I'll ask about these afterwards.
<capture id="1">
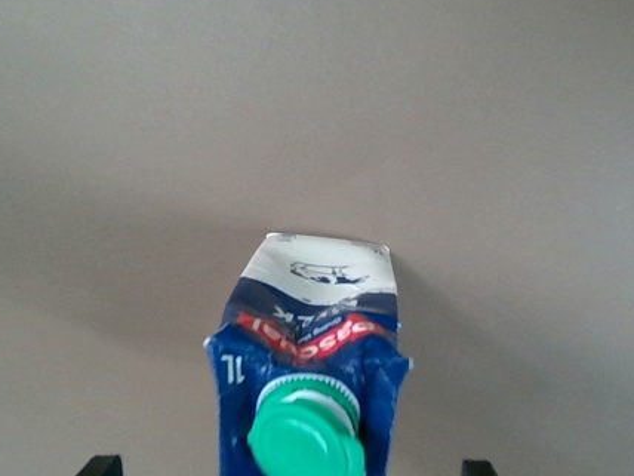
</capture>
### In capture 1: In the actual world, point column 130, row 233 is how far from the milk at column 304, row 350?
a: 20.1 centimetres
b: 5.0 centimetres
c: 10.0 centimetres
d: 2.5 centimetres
a

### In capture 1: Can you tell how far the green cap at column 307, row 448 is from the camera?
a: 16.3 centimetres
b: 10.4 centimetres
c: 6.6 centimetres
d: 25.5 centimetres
a

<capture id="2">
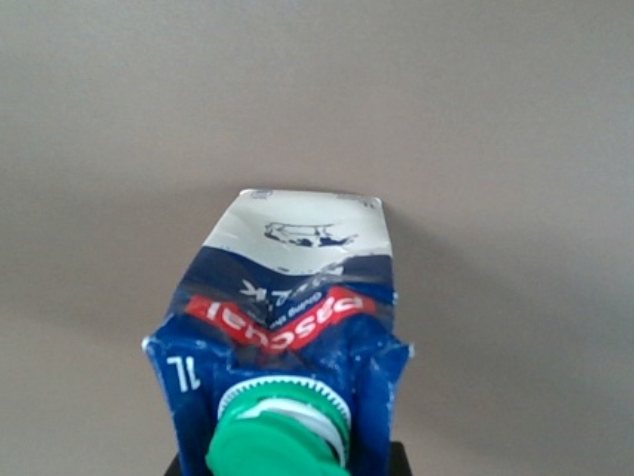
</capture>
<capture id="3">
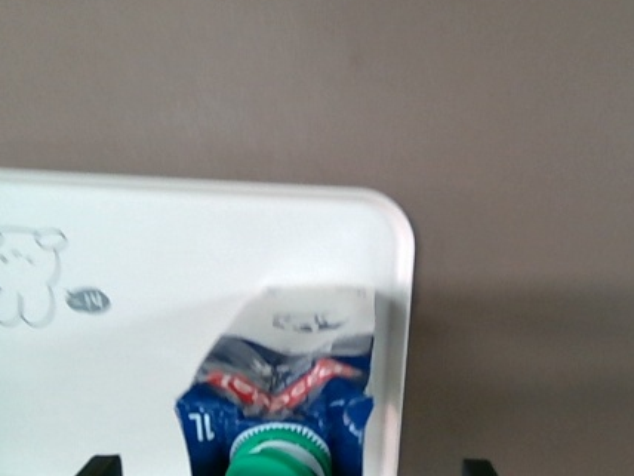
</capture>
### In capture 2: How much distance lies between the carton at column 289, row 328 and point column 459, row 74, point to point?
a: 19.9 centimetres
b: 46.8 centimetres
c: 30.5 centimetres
a

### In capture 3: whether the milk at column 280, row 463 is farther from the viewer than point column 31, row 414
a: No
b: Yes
a

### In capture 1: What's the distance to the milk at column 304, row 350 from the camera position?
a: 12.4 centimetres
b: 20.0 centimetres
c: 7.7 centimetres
b

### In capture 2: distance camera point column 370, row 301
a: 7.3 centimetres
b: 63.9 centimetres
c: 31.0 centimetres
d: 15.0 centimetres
d

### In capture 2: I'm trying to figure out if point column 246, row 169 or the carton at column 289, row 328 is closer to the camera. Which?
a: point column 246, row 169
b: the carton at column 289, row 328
b

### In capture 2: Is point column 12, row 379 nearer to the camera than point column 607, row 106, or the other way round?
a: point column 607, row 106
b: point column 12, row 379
a

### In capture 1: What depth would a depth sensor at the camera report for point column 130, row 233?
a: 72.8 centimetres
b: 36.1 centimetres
b

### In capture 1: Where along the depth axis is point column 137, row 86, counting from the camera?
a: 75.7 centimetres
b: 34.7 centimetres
b

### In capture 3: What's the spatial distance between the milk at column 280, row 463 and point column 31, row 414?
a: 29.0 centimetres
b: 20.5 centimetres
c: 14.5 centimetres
a

